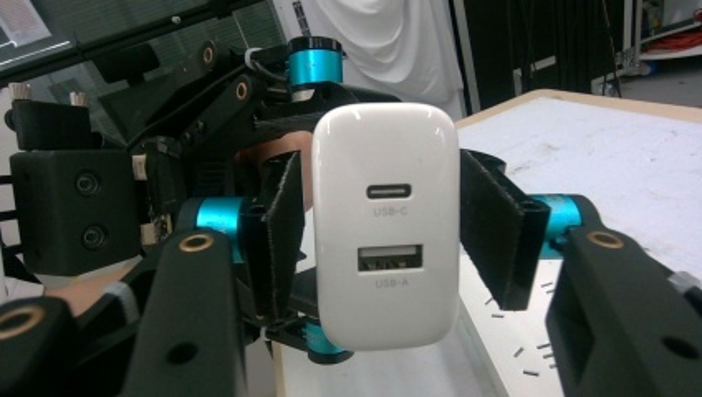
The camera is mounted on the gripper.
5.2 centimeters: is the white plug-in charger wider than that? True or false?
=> false
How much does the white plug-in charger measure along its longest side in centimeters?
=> 6.1 centimeters
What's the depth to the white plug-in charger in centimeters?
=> 8.5 centimeters
